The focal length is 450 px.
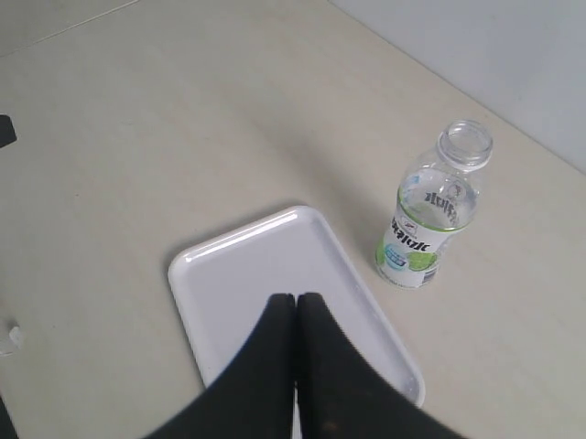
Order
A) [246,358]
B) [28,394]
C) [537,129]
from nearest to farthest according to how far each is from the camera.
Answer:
[246,358] → [28,394] → [537,129]

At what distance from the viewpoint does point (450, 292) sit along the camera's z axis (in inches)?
20.45

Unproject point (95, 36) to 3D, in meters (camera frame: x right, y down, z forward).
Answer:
(-0.342, -0.289, 0.796)

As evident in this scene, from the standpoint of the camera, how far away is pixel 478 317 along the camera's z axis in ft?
1.65

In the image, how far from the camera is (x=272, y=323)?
0.10 m

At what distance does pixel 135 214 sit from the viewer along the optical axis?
0.58m

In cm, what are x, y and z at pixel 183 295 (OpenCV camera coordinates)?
(-12.4, 10.9, 51.9)

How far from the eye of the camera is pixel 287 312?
4.06 inches

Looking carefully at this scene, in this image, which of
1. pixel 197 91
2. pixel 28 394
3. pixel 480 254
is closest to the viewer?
pixel 28 394

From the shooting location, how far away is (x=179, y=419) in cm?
6.6

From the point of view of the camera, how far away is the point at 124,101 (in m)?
0.70

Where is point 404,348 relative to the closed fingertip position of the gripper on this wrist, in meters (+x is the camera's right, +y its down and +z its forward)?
(0.116, 0.121, 0.356)

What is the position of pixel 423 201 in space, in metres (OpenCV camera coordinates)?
(0.113, 0.000, 0.388)

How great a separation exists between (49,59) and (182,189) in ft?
1.22

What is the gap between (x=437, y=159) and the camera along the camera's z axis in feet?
1.21

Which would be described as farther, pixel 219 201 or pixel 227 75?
pixel 227 75

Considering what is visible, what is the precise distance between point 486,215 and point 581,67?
203 mm

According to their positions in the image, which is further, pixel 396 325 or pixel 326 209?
pixel 326 209

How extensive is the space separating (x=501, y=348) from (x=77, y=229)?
515 millimetres

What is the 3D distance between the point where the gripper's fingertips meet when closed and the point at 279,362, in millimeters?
37

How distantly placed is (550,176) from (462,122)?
33.8cm

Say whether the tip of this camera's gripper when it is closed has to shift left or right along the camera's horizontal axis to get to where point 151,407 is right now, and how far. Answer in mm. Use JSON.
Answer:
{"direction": "left", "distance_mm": 142}

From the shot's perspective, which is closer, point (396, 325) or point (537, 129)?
point (396, 325)

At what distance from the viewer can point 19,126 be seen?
674 millimetres

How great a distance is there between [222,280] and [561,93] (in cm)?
48.3

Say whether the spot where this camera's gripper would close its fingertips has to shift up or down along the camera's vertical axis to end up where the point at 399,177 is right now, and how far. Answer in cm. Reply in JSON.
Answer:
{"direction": "up", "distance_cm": 6.6}

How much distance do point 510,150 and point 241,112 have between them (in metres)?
0.39
